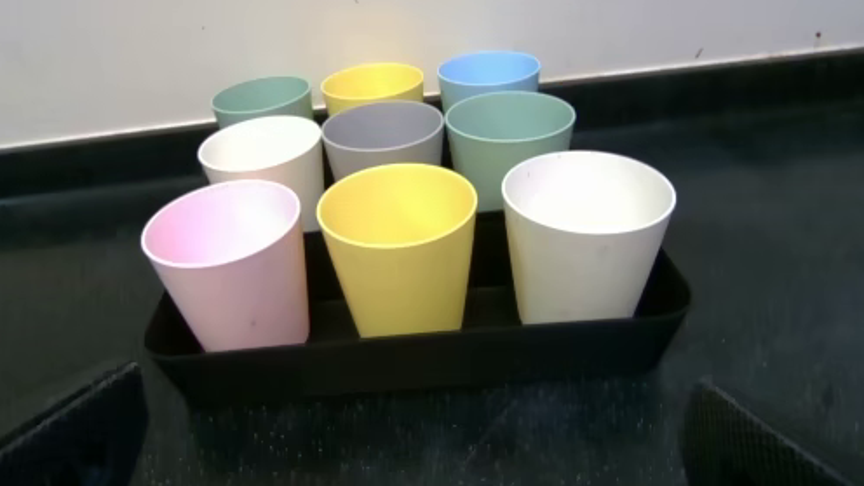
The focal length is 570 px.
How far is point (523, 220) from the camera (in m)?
0.246
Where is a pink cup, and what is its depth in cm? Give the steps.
Position in the image: (223, 236)
Edge pixels: (217, 185), (232, 348)
Apparent span = √((232 - 217)² + (348 - 185)²) = 164 px
Actual span ≈ 8.4 cm
Depth = focal length × actual span / apparent span = 570 × 8.4 / 164 = 29.2 cm
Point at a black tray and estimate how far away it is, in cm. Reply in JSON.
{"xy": [502, 351], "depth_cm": 26.8}
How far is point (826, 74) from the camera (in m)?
0.476
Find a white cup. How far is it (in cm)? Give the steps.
Position in the image: (587, 199)
Edge pixels: (586, 152), (596, 317)
Apparent span = √((596 - 586)² + (317 - 152)²) = 165 px
Actual span ≈ 8.1 cm
Depth = focal length × actual span / apparent span = 570 × 8.1 / 165 = 28.0 cm
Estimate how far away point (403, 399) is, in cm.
28.4
